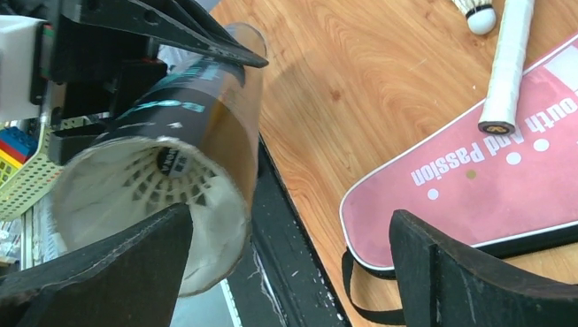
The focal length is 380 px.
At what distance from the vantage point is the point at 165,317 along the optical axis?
125mm

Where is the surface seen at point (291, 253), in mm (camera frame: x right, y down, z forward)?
(4, 104, 440)

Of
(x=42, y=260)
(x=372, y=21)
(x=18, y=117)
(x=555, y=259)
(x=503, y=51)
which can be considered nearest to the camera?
(x=18, y=117)

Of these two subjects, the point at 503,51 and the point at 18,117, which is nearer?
the point at 18,117

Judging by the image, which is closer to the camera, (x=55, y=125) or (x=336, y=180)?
(x=55, y=125)

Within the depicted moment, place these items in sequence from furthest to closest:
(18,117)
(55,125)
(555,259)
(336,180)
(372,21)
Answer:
(372,21), (336,180), (555,259), (55,125), (18,117)

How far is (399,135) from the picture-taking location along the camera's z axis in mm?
411

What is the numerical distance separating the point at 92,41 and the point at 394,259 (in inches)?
8.38

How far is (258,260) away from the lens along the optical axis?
459mm

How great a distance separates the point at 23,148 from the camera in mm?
745

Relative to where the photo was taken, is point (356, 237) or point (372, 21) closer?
point (356, 237)

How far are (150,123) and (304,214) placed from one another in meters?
0.323

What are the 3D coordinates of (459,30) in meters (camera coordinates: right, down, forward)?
(0.189, -0.147, 0.410)

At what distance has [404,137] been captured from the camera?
0.407 meters

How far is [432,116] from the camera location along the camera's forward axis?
0.397m

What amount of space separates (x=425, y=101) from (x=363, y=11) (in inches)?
6.58

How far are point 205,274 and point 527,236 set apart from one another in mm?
275

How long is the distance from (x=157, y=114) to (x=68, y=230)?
0.169 ft

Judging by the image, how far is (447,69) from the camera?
404mm

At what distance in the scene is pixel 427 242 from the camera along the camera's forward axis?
10.0 cm

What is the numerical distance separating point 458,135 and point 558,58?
109mm

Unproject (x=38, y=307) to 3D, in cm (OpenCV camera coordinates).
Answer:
(-4.4, 2.5, 6.7)

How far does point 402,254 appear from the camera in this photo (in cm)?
12.6
